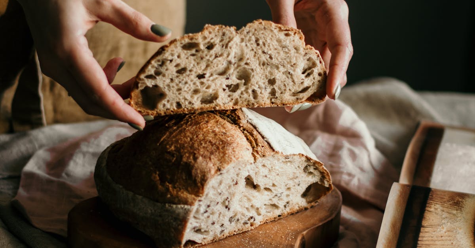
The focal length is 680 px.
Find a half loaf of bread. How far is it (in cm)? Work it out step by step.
Location: (208, 177)
Endpoints: (96, 184), (324, 169)
Span in pixels = sqrt((324 - 96)**2 + (184 - 169)**2) = 228 px
Actual span ~ 20.5 cm
Depth = focal length * actual span / span in pixels = 680 * 20.5 / 228 = 61.1 cm
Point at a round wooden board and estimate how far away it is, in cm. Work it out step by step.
Location: (268, 233)
Endpoints: (67, 230), (339, 224)
Span in pixels = sqrt((339 - 67)**2 + (230 - 224)**2) = 272 px
Actual span ~ 24.6 cm
Depth = focal length * actual span / span in pixels = 680 * 24.6 / 272 = 61.5 cm
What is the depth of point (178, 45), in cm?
56.8
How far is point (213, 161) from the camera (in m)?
0.580
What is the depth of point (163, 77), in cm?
57.4
